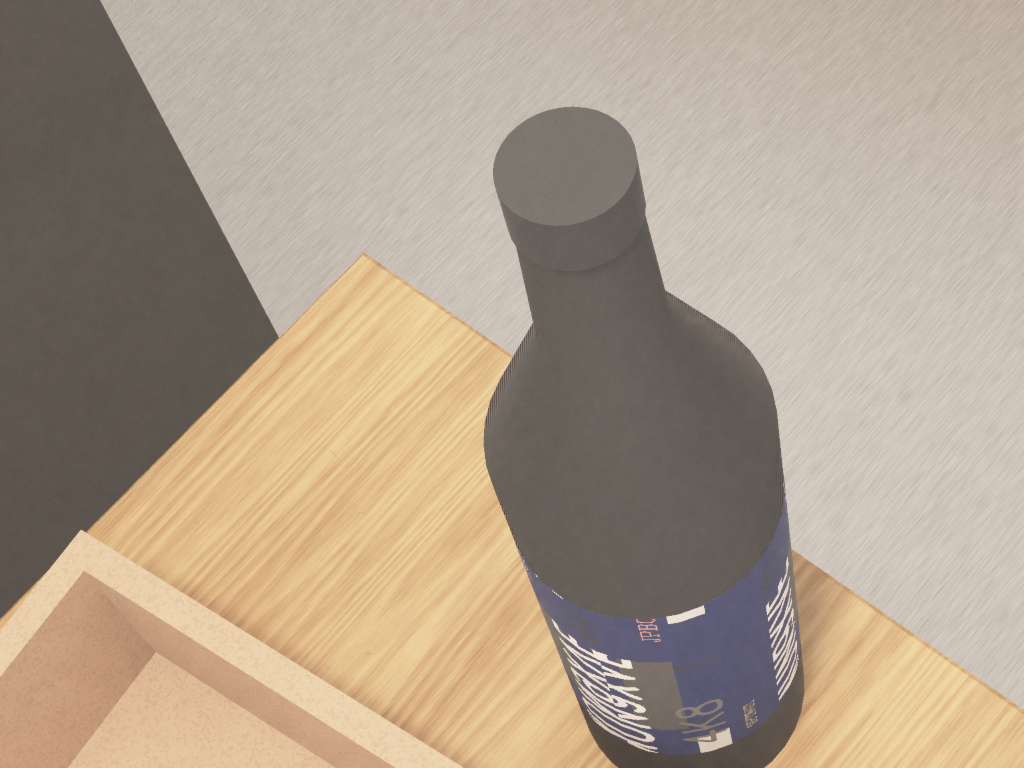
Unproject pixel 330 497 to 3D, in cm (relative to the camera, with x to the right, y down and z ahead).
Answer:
(-6.7, 4.2, 71.3)

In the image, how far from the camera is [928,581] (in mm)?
1660

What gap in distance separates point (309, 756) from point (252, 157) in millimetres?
1419

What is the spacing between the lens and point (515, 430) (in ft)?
1.549

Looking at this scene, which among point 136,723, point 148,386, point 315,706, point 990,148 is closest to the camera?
point 315,706

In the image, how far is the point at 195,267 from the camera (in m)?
0.945

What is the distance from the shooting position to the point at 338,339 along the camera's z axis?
0.747 meters

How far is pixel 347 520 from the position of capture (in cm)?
70.7

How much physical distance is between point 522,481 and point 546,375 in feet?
0.124

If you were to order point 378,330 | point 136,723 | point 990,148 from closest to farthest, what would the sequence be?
1. point 136,723
2. point 378,330
3. point 990,148

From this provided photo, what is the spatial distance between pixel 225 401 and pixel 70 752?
0.147m

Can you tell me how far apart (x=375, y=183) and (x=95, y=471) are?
103.3 centimetres

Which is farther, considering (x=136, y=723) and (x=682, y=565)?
(x=136, y=723)

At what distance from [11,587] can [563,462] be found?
22.83 inches

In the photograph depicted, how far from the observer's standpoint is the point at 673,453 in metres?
0.458

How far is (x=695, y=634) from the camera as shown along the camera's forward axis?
0.519m

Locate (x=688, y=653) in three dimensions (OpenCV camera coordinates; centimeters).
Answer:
(4.9, 7.4, 52.9)

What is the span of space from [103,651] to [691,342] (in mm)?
293

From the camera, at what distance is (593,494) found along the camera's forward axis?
46.4 centimetres

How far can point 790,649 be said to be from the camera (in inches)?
23.09

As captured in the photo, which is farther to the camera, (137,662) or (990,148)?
(990,148)

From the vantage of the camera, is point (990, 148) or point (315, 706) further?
point (990, 148)

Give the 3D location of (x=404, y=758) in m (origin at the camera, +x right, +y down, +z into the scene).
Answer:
(-0.032, 0.113, 0.578)
